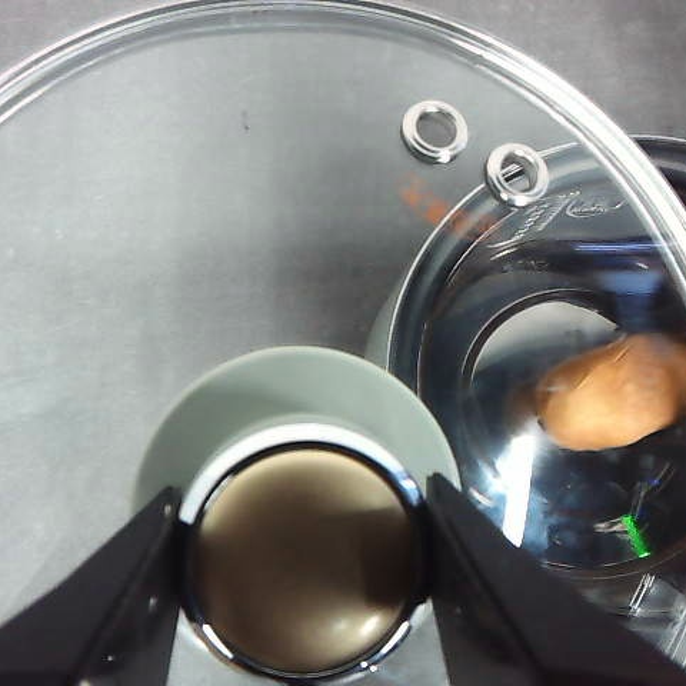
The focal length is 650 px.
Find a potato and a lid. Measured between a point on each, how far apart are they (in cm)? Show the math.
Potato: at (628, 389), depth ≈ 34.8 cm
Lid: at (189, 189), depth ≈ 47.1 cm
Gap in the image plane ≈ 29.2 cm
Depth gap = 47.1 - 34.8 = 12.3 cm
Straight-line distance = √(gap in the image plane² + depth gap²) = √(29.2² + 12.3²) = 31.7 cm
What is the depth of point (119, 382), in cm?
44.6
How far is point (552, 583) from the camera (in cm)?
8.6
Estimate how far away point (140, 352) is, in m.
0.449
